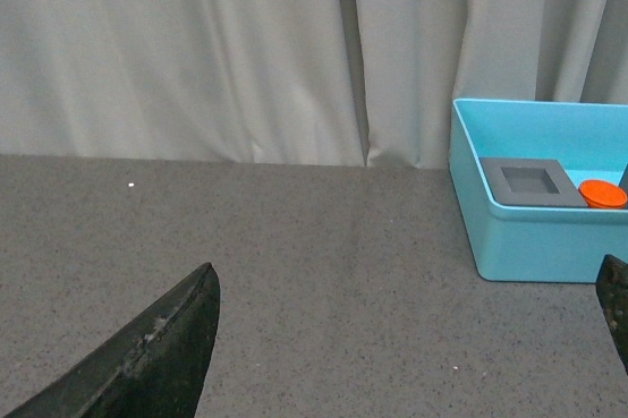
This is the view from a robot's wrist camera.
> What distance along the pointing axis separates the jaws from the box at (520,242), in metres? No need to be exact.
The box at (520,242): 0.26m.
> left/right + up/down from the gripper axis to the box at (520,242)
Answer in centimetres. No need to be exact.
It's 14cm to the right and 19cm down in the gripper's frame.
